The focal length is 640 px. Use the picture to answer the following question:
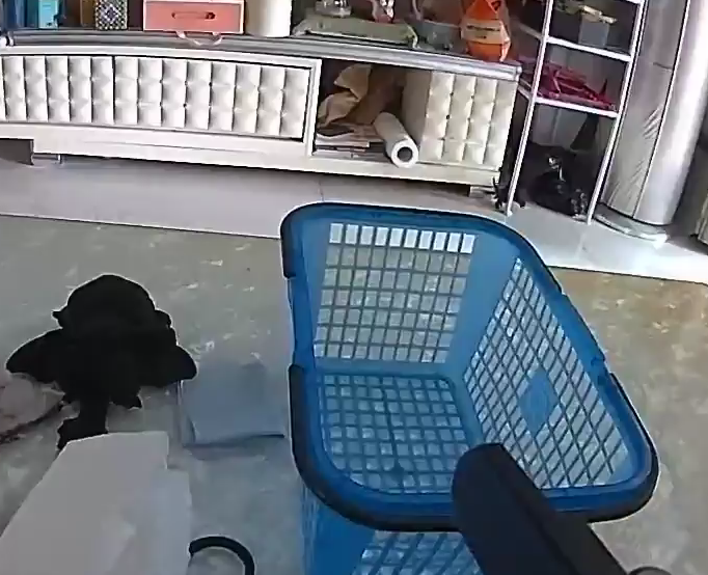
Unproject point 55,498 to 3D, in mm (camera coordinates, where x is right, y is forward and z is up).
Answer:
(-161, 313, -121)

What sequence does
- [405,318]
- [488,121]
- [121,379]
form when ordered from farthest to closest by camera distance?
[488,121]
[405,318]
[121,379]

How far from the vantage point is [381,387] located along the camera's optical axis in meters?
0.485

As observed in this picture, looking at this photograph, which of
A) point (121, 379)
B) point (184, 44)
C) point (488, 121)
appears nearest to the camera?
point (121, 379)

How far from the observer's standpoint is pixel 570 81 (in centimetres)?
183.3

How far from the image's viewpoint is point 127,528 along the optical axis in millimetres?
299

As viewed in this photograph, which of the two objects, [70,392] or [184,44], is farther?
[184,44]

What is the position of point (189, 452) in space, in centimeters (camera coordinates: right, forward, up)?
(-10.5, 40.1, -11.0)

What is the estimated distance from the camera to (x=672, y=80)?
1.730m

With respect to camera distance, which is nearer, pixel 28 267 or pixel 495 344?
pixel 495 344

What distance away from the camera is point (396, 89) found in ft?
6.532

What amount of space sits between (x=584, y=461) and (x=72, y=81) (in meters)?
1.659

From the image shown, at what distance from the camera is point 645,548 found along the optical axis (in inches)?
15.63

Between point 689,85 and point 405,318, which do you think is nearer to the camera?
point 405,318

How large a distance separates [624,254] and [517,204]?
14.86 inches

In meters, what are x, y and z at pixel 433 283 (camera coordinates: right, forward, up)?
(0.058, 0.460, 0.002)

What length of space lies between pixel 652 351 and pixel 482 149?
1.346m

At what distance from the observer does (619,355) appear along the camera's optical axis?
0.590 m

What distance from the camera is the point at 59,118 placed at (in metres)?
1.614

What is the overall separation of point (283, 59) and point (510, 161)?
76.4cm

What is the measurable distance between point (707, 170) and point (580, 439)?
1989 mm

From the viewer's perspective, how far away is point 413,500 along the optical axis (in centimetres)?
24.0

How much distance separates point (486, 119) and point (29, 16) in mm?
1341
